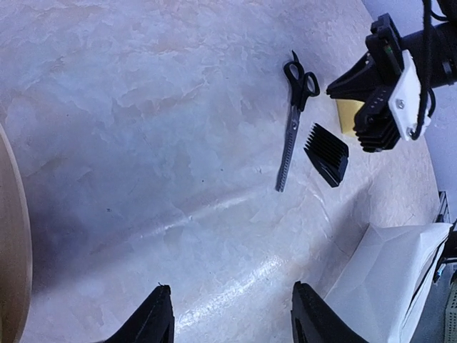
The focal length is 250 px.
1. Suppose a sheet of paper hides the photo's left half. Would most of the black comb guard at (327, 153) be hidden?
No
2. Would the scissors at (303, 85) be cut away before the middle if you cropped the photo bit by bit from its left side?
No
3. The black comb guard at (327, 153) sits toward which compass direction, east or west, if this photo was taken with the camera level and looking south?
West
